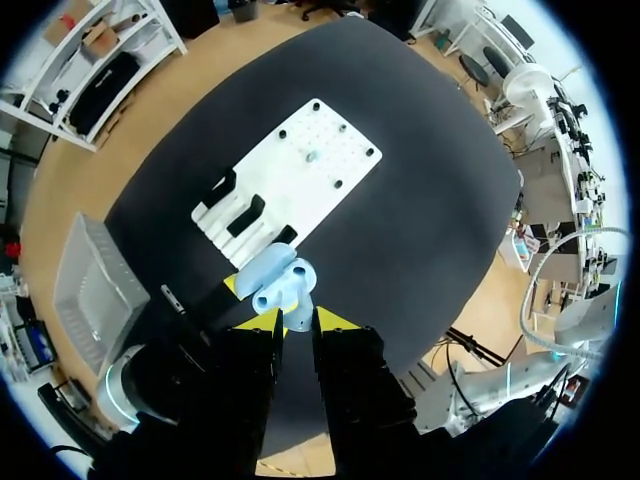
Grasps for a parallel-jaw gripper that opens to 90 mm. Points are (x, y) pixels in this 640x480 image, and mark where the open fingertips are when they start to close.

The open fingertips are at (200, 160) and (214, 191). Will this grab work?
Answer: No

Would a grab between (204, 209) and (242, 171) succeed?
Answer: Yes

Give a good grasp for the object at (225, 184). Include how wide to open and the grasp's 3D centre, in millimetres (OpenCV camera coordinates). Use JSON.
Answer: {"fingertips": [[214, 182], [232, 200]], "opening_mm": 44, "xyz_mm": [-127, -65, 303]}

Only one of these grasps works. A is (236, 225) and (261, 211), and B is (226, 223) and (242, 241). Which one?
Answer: B

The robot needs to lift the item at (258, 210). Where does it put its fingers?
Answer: [[239, 208], [258, 228]]

